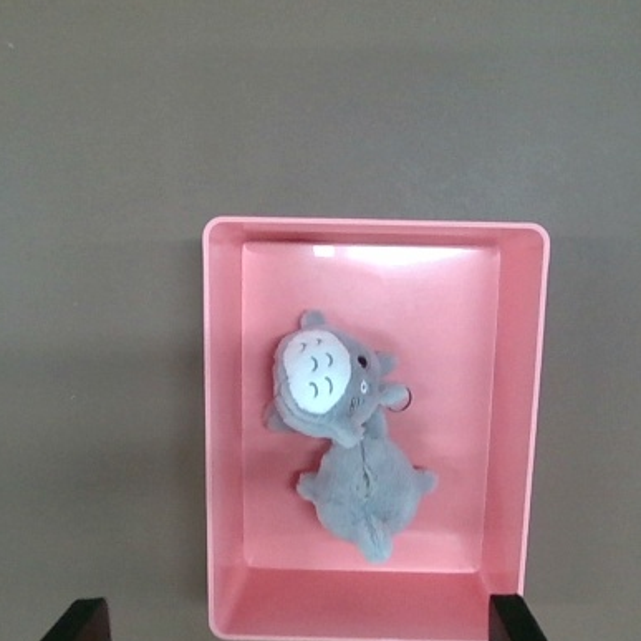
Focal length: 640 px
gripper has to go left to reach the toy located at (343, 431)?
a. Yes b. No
b
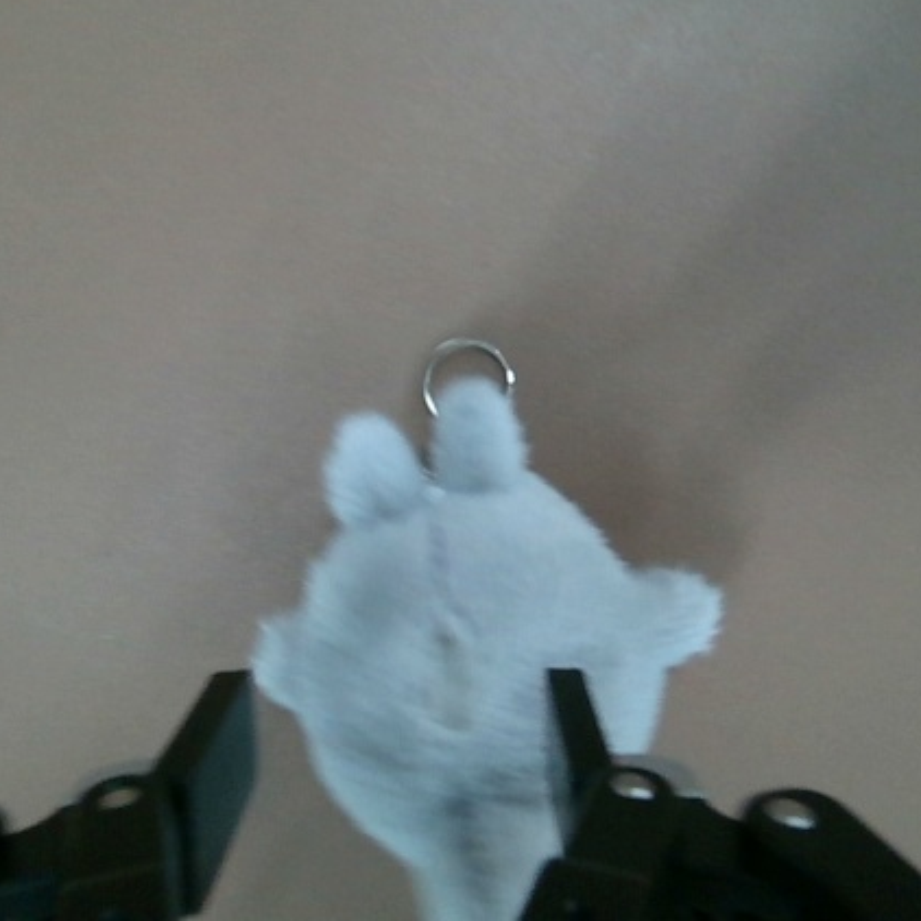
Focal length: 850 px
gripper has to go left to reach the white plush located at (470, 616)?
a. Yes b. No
b
